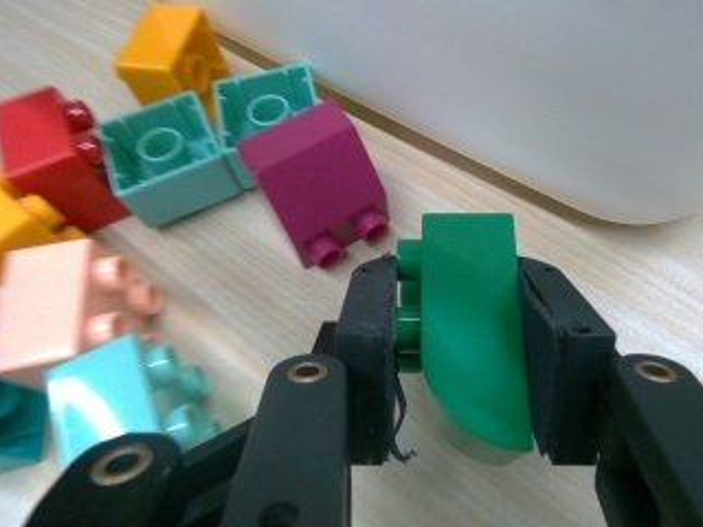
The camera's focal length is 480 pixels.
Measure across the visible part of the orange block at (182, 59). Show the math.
Actual size ≈ 3.7 cm
Opposite edges: (126, 43), (229, 73)
Apparent size = √((229 - 126)² + (73 - 43)²) = 107 px
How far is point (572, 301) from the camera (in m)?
0.081
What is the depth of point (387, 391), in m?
0.076
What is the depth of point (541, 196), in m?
0.160
